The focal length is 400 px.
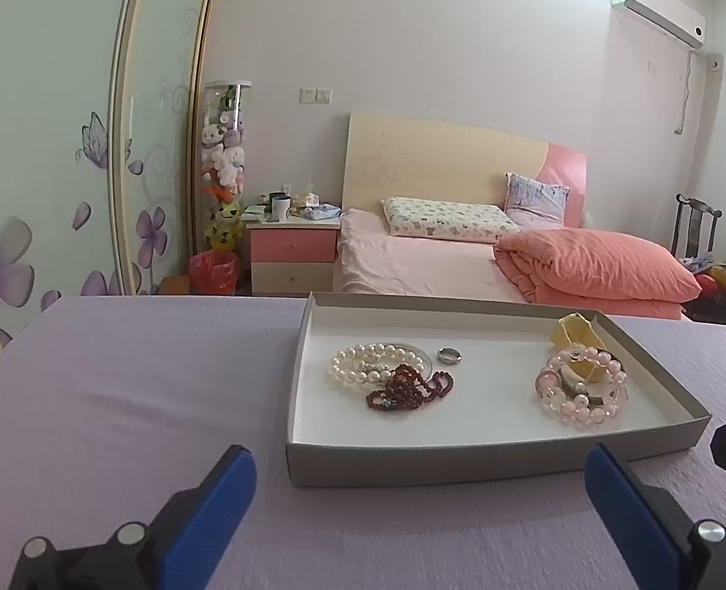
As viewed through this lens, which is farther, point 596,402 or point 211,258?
point 211,258

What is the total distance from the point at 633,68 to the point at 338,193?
2223 millimetres

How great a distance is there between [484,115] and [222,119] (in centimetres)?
145.3

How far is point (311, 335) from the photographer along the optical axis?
0.37 m

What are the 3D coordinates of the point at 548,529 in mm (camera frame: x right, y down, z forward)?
(104, 135, 183)

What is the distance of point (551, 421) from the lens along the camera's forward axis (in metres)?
0.28

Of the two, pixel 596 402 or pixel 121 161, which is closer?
pixel 596 402

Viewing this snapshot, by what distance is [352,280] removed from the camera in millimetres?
1395

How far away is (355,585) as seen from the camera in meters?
0.16

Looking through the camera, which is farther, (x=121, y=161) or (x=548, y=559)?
(x=121, y=161)

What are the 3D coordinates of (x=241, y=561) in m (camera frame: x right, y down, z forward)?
(-0.067, 0.131, 0.163)

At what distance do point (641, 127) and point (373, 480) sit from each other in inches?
119.94

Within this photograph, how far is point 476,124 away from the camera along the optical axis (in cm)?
213.4

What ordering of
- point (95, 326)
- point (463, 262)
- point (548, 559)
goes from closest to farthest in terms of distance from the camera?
point (548, 559) < point (95, 326) < point (463, 262)

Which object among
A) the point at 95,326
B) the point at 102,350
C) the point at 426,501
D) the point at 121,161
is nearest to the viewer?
the point at 426,501

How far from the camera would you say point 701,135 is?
212.8 centimetres

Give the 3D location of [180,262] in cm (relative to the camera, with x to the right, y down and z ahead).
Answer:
(-101.5, -20.0, 204.8)

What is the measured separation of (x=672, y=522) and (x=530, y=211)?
232.4 centimetres

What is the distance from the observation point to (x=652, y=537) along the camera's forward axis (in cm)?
5.1

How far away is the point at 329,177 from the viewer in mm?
2200

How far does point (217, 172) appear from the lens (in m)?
1.93

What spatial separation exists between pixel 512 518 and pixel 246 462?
177 millimetres

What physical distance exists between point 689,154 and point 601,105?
39.13 inches
